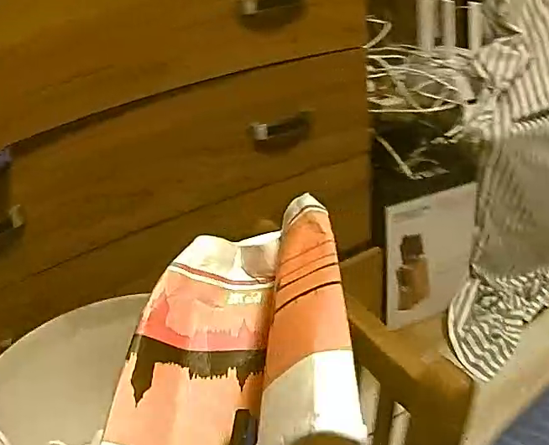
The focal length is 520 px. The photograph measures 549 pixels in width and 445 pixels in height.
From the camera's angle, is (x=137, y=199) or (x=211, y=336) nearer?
(x=211, y=336)

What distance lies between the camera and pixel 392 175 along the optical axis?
0.931 meters

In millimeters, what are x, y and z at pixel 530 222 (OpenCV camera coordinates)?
(565, -14, 1050)

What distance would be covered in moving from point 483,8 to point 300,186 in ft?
2.113

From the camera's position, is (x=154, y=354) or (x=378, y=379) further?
(x=378, y=379)

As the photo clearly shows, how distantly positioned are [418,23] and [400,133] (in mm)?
410

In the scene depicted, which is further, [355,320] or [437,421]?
[355,320]

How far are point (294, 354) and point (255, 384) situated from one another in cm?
3.4

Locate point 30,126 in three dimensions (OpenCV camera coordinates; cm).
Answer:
(-29.1, -12.3, 56.7)

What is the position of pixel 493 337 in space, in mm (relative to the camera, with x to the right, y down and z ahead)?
(464, 233, 1006)

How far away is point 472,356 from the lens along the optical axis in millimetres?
975

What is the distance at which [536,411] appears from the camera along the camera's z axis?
299mm

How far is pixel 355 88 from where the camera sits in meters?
0.809

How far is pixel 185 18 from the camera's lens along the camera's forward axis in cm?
62.0

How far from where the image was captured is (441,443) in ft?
0.961

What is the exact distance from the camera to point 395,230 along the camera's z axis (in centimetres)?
95.5

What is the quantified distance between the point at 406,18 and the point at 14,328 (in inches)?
42.56

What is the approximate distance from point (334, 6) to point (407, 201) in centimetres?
38.7

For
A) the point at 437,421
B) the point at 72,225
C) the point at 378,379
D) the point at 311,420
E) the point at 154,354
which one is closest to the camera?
the point at 311,420

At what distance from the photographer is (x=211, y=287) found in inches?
5.86

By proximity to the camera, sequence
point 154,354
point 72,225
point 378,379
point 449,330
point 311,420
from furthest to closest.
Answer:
point 449,330 > point 72,225 > point 378,379 > point 154,354 > point 311,420

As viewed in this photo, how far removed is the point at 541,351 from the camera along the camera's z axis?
0.990m

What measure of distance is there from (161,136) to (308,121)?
23.2 centimetres
